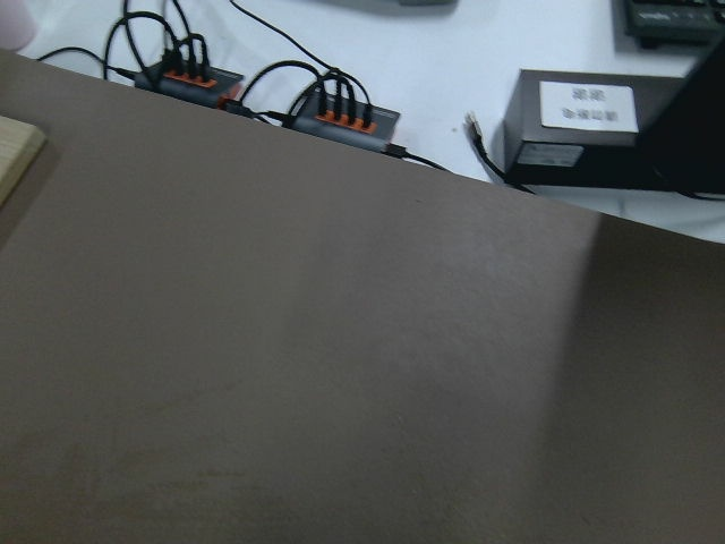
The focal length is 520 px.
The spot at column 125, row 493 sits 31.5 centimetres from the camera.
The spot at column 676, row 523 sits 30.0 centimetres from the camera.
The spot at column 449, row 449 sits 31.9 centimetres from the camera.
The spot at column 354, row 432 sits 32.4 centimetres from the camera.
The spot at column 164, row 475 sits 31.8 centimetres from the camera.
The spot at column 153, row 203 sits 39.2 centimetres from the camera.
